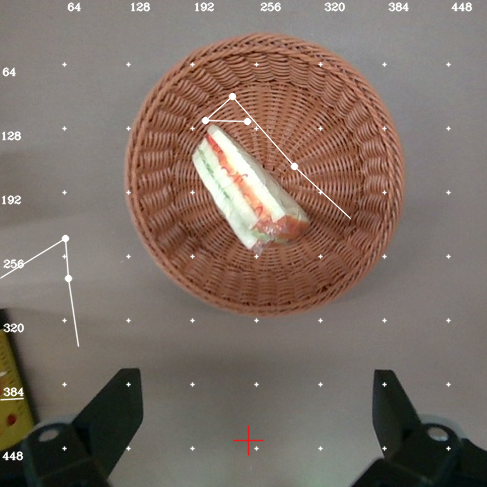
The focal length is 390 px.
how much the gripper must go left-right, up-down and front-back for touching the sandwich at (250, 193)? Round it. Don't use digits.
Two centimetres to the left, then seven centimetres up, then twenty-one centimetres forward.
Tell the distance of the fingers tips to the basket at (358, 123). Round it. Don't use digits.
Thirty-two centimetres.
